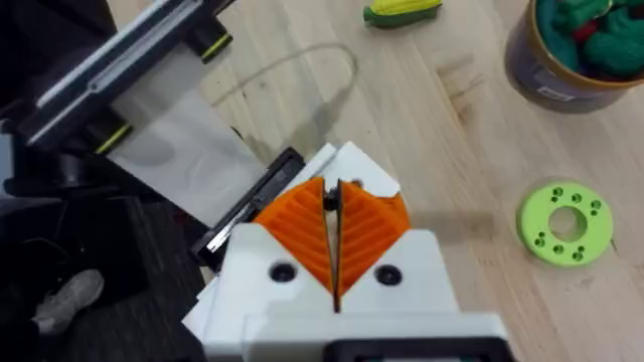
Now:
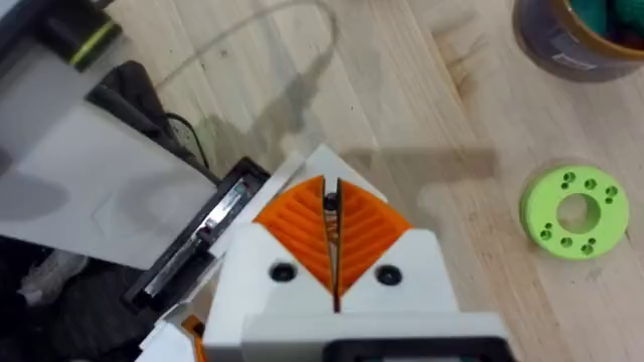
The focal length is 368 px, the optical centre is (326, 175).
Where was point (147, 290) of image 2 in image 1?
[208, 246]
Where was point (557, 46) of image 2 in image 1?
[540, 81]
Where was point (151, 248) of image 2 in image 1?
[216, 209]
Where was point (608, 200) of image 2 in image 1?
[593, 212]
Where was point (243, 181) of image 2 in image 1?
[288, 164]
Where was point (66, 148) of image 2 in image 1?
[179, 121]
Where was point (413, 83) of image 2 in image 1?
[421, 112]
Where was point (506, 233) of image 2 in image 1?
[505, 243]
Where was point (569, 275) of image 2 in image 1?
[563, 282]
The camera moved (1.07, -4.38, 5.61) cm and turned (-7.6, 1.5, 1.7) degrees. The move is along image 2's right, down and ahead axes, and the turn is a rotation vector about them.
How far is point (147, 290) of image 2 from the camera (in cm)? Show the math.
Match in image 1: (208, 246)
Lens distortion: small
Corrected for the turn = (208, 246) rotated by (7.6, -1.5, -1.7) degrees = (201, 200)
Disparity in y = 200 - 290 = -90 px
Pixels from centre = 200 - 175 = 25 px
Depth = (focal length · move down - pixels from centre · move ahead) / disparity = (368 · (-4.38) - 25 · 5.61) / (-90) = (-1611.84 - 140.25) / (-90) = -1752.09 / (-90) = 19.5 cm
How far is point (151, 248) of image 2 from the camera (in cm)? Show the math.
Match in image 1: (216, 209)
Lens distortion: small
Corrected for the turn = (216, 209) rotated by (7.6, -1.5, -1.7) degrees = (206, 164)
Disparity in y = 164 - 248 = -84 px
Pixels from centre = 164 - 175 = -11 px
Depth = (focal length · move down - pixels from centre · move ahead) / disparity = (368 · (-4.38) - (-11) · 5.61) / (-84) = (-1611.84 - (-61.71)) / (-84) = -1550.13 / (-84) = 18.5 cm
